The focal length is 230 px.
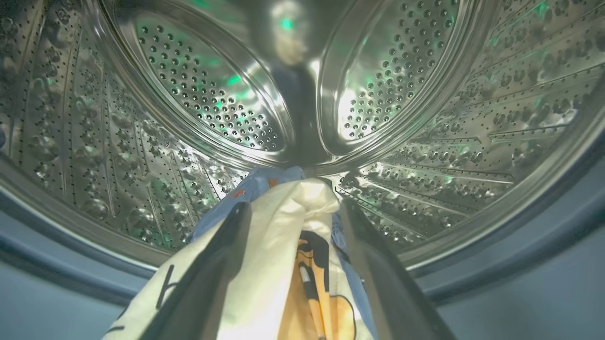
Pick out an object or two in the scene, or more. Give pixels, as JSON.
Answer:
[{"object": "clothes", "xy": [289, 236]}]

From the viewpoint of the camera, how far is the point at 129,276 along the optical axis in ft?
0.565

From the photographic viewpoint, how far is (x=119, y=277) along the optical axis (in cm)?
16.6

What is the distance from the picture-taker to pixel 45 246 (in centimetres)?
13.7

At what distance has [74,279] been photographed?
145 millimetres

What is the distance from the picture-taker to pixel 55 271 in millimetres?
137
